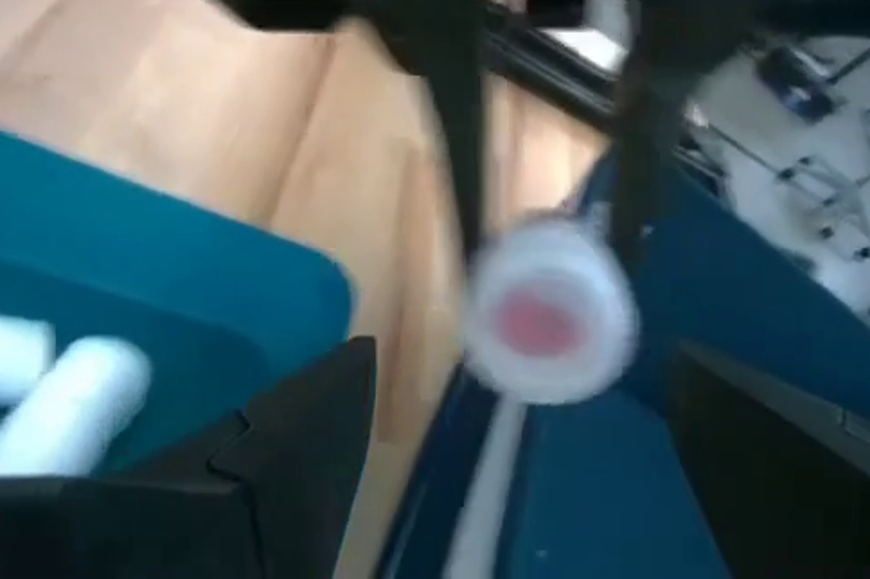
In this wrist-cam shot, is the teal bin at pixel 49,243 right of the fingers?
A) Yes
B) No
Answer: B)
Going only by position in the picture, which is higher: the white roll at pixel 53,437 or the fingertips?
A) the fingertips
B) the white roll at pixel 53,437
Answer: A)
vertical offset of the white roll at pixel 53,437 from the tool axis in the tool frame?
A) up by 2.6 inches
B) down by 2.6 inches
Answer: B)
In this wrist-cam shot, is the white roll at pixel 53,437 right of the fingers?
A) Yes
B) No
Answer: B)
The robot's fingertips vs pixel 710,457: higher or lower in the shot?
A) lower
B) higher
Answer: B)
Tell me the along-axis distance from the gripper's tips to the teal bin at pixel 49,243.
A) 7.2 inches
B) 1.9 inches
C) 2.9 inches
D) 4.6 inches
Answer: D)
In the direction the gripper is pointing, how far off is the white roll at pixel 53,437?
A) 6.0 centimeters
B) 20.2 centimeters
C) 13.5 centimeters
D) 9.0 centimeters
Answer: A)
